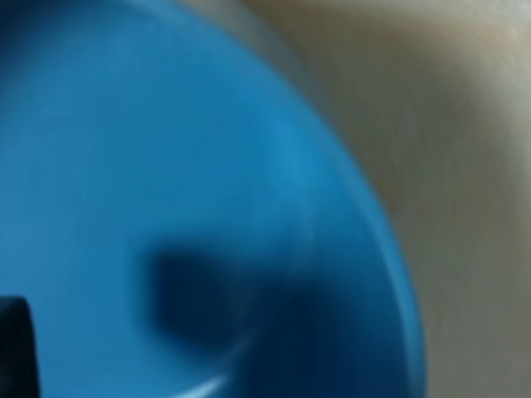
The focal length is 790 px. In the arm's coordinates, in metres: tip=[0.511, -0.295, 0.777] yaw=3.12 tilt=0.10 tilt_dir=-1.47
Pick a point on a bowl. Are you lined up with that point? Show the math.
Bowl: pixel (115, 157)
Where the gripper would land: (311, 268)
Offset right in the picture ≈ -0.036 m
Offset up in the picture ≈ 0.018 m
Picture right, in the arm's axes = (cos(yaw), sin(yaw)) = (cos(3.12), sin(3.12)) = (-1.000, 0.022)
Picture up, in the arm's axes = (-sin(yaw), cos(yaw)) = (-0.022, -1.000)
Move = offset right × picture right + offset up × picture up = -0.036 × (-1.000, 0.022) + 0.018 × (-0.022, -1.000) = (0.036, -0.019) m
New position = tip + move = (0.511, -0.295) + (0.036, -0.019) = (0.547, -0.314) m
Distance to move = √(0.036² + (-0.019)²) = 0.041 m
Lined up (within 0.02 m)? 0.041 ≥ 0.02, so no
